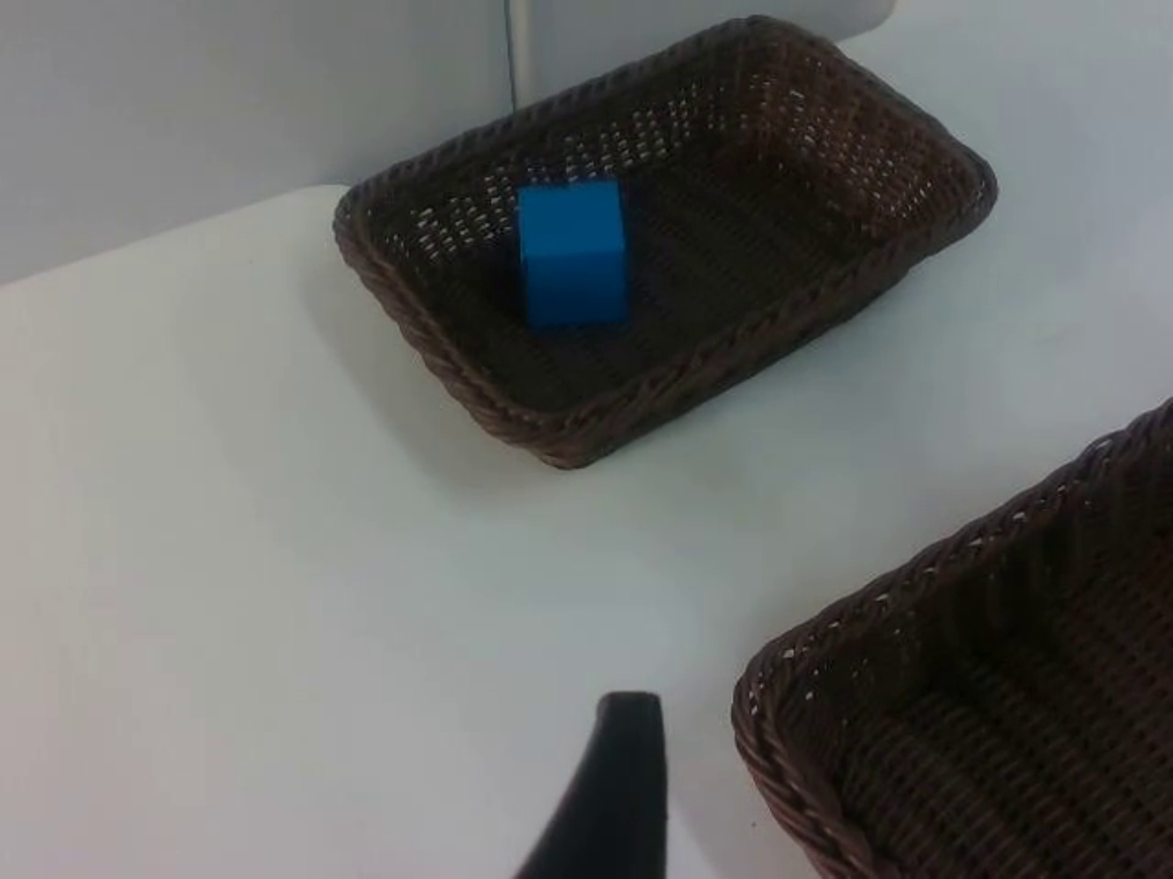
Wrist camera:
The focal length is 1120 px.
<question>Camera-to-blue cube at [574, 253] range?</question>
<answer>roughly 529 mm</answer>
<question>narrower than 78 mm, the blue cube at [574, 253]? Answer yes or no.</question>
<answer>yes</answer>
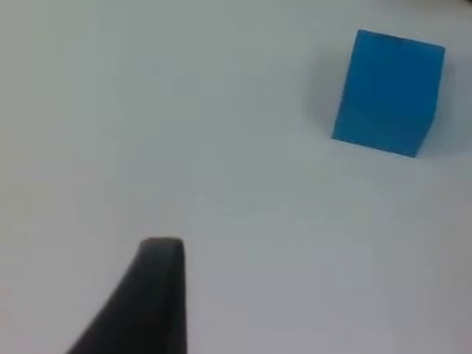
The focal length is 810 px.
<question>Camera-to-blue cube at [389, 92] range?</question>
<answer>roughly 442 mm</answer>
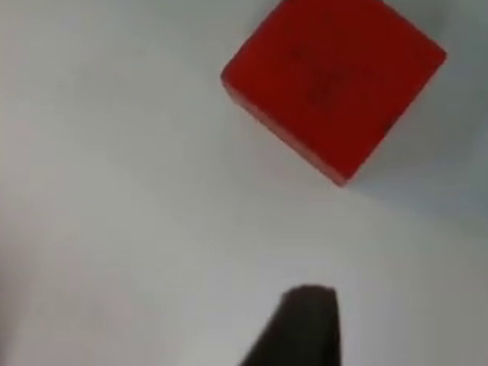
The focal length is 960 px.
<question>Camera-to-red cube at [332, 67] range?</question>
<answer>roughly 285 mm</answer>
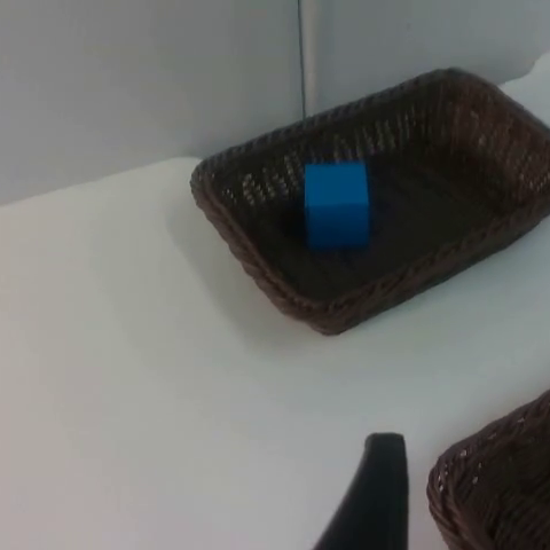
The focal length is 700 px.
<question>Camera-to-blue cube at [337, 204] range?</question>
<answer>roughly 541 mm</answer>
